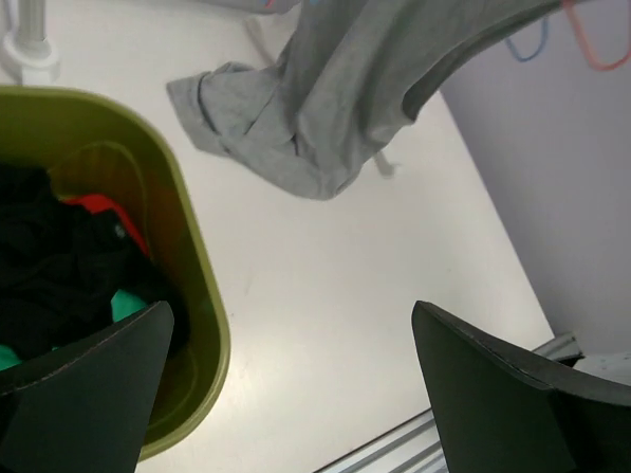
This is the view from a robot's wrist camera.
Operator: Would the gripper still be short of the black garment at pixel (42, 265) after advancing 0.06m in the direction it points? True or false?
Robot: true
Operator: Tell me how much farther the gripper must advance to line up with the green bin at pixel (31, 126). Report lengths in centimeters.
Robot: 20.6cm
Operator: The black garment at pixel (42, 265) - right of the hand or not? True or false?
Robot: false
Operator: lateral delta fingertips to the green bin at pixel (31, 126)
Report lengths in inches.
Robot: left by 8.2in
